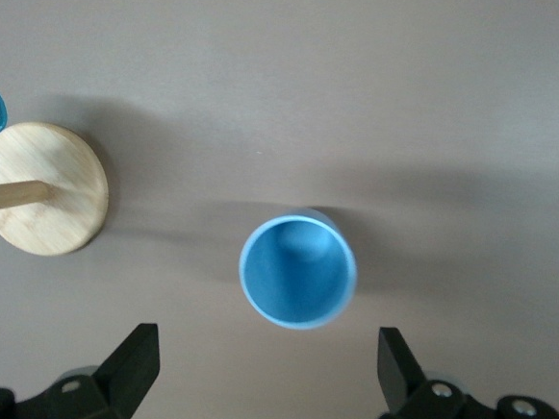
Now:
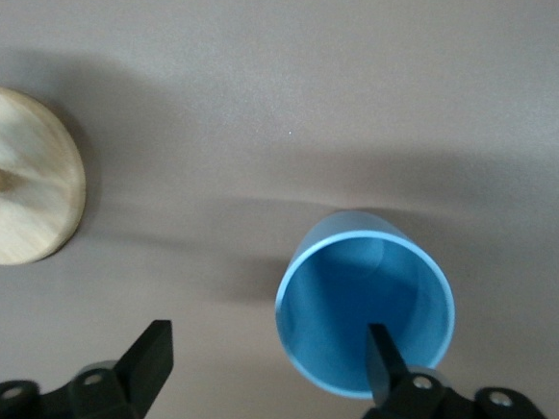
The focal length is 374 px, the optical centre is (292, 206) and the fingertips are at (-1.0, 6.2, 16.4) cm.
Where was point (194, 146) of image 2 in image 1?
[189, 163]
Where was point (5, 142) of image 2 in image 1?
[50, 163]
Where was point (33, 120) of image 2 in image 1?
[71, 147]
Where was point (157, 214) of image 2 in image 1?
[162, 215]
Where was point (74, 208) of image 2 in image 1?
[100, 211]
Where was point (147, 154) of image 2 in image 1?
[154, 170]
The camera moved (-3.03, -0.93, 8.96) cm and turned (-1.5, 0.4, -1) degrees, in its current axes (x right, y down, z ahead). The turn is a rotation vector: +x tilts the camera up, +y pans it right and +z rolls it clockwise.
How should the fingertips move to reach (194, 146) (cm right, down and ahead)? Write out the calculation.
Same point in image 1: (189, 163)
Lens distortion: small
With the camera's turn undone = (189, 163) rotated by (1.5, -0.4, 1) degrees = (187, 151)
Parallax in x = 187 - 194 = -7 px, too small to triangulate
Depth ≈ 26.1 cm
Right of the camera = (x - centre x) × depth / focal length = (194 - 292) × 26.1 / 374 = -6.8 cm
Down from the camera = (y - centre y) × depth / focal length = (146 - 206) × 26.1 / 374 = -4.2 cm
Offset = (right, down, depth) - fingertips = (-6.8, -4.2, 26.1) - (-1.0, 6.2, 16.4) = (-5.8, -10.4, 9.7) cm
Between the fingers? no
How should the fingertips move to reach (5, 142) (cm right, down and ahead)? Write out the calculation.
Same point in image 1: (50, 163)
Lens distortion: small
With the camera's turn undone = (50, 163) rotated by (1.5, -0.4, 1) degrees = (46, 149)
Parallax in x = 46 - 5 = 41 px
Pixels from centre = 46 - 292 = -246 px
Depth = (focal length × move right - pixels from centre × move ahead) / parallax = (374 × (-3.03) - (-246) × 8.96) / 41 = (-1133.22 - (-2204.16)) / 41 = 1070.94 / 41 = 26.1 cm
Right of the camera ≈ -20.3 cm
Down from the camera ≈ -4.5 cm
Offset = (right, down, depth) - fingertips = (-20.3, -4.5, 26.1) - (-1.0, 6.2, 16.4) = (-19.3, -10.7, 9.7) cm
Between the fingers? no
